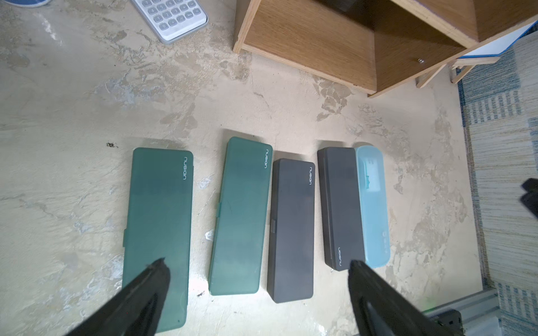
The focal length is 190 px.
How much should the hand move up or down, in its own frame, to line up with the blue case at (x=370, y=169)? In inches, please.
3.5 inches down
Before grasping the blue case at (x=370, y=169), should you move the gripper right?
Yep
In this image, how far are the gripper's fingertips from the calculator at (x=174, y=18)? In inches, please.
12.5 inches
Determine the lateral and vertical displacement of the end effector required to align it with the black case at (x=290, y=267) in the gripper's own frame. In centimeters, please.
4.4 centimeters to the right, 16.4 centimeters down
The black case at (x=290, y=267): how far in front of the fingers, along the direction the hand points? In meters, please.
0.119 meters
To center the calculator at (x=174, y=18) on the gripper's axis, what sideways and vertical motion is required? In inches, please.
4.7 inches to the left, 5.5 inches up
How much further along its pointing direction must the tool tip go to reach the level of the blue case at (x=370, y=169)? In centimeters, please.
26.2 centimeters
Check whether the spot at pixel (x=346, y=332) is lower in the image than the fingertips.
Yep
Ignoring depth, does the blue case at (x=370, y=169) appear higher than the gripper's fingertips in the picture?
Yep
